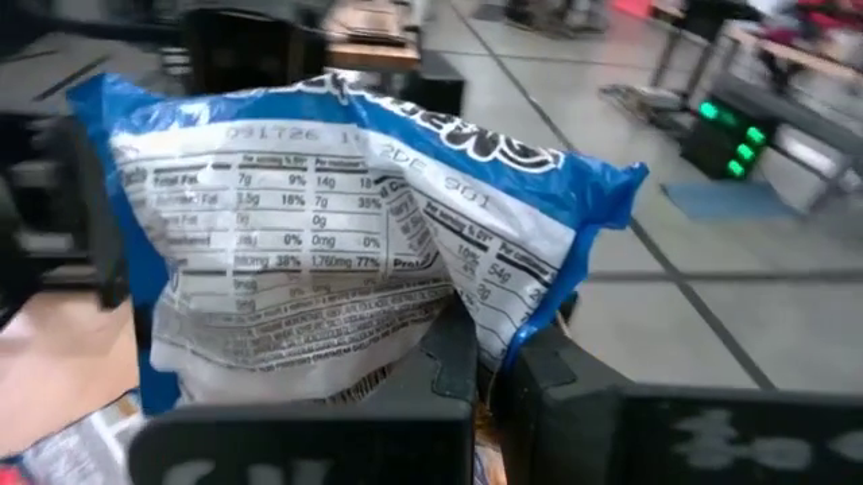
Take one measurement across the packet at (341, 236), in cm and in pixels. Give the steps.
Physical size: about 10.5 cm
Edge pixels: (125, 238), (593, 235)
Size in the image = sqrt((593 - 125)^2 + (238 - 235)^2) = 468 px
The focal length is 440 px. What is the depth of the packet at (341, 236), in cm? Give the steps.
Distance = focal length * physical size / size in the image = 440 * 10.5 / 468 = 9.9 cm
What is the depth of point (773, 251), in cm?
230.7
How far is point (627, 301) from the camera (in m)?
1.883
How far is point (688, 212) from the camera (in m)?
2.518
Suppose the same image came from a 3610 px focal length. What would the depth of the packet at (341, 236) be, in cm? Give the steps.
Distance = focal length * physical size / size in the image = 3610 * 10.5 / 468 = 81.0 cm
